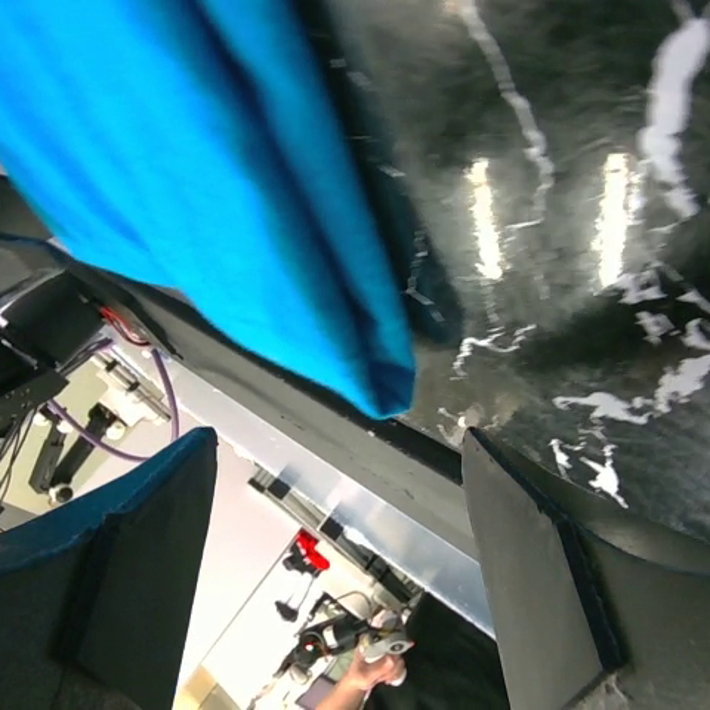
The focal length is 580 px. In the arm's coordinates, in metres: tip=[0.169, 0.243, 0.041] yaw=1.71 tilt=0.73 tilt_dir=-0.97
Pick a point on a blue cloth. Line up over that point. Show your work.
Blue cloth: pixel (166, 129)
Spot straight below the gripper: (378, 388)
Error right in the image ~ -0.052 m
Error up in the image ~ 0.062 m
Image right, in the arm's axes = (cos(yaw), sin(yaw)) = (cos(1.71), sin(1.71)) = (-0.139, 0.990)
Image up, in the arm's axes = (-sin(yaw), cos(yaw)) = (-0.990, -0.139)
Move = error right * image right + error up * image up = -0.052 * (-0.139, 0.990) + 0.062 * (-0.990, -0.139) = (-0.054, -0.060) m
New position = tip + move = (0.169, 0.243) + (-0.054, -0.060) = (0.115, 0.183) m
Distance to move = sqrt((-0.054)**2 + (-0.060)**2) = 0.081 m
Lined up to begin with (within 0.02 m)? 0.081 >= 0.02, so no
